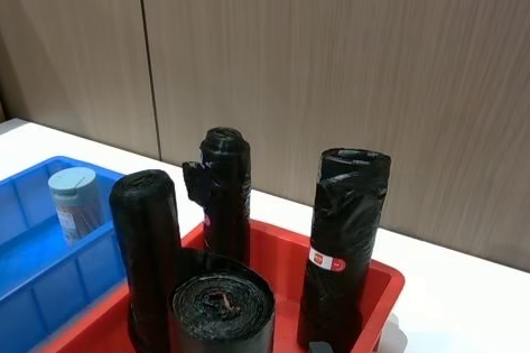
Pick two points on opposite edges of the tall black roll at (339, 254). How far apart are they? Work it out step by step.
Real size ≈ 4.2 cm
Opposite edges: (310, 249), (370, 260)
Size in the image = sqrt((370 - 310)^2 + (260 - 249)^2) = 61 px
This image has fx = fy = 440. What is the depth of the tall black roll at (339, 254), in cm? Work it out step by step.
Depth = focal length * real size / size in the image = 440 * 4.2 / 61 = 30.3 cm
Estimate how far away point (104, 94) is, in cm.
68.2
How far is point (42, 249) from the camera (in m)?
0.497
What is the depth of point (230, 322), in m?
0.176
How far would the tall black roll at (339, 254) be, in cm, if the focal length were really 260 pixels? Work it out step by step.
Depth = focal length * real size / size in the image = 260 * 4.2 / 61 = 17.9 cm
